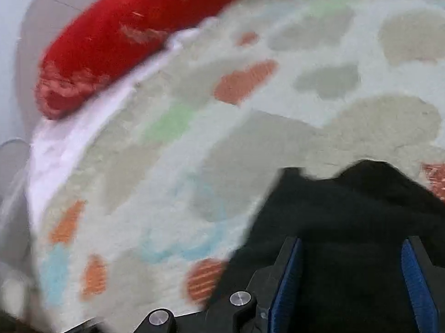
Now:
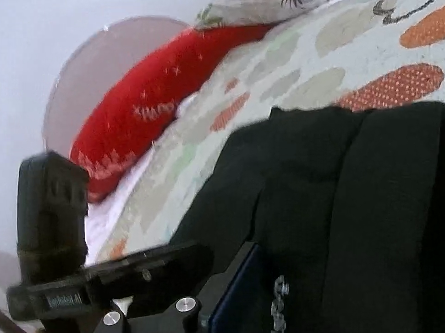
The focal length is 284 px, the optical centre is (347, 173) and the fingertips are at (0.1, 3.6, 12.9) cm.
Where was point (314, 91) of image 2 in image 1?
[392, 126]
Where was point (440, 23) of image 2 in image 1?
out of view
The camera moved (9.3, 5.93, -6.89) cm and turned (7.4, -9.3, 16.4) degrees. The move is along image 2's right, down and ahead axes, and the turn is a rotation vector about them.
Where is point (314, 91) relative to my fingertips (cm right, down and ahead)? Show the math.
Same point in image 1: (392, 126)
Lens distortion: small
Corrected for the turn = (392, 126) rotated by (-7.4, 9.3, -16.4) degrees = (429, 144)
Shift in x = 429 - 314 = 115 px
Pixels from centre = 429 - 347 = 82 px
Depth = (focal length * move right - pixels from centre * move ahead) / shift = (284 * 9.3 - 82 * (-6.89)) / 115 = (2641.2 - (-564.98)) / 115 = 3206.18 / 115 = 27.9 cm
Right of the camera ~ -3.4 cm
Down from the camera ~ -8.4 cm
From the fingertips = (right, down, depth) - fingertips = (-3.4, -8.4, 27.9) - (0.1, 3.6, 12.9) = (-3.5, -12.0, 15.0) cm
Between the fingers? no
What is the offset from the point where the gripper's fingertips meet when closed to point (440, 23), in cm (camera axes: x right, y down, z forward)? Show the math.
Same point in image 1: out of view, so can't triangulate
Depth ~ 22.2 cm
Right of the camera ~ 8.5 cm
Down from the camera ~ -13.7 cm
From the fingertips = (right, down, depth) - fingertips = (8.5, -13.7, 22.2) - (0.1, 3.6, 12.9) = (8.4, -17.3, 9.3) cm
Between the fingers? no
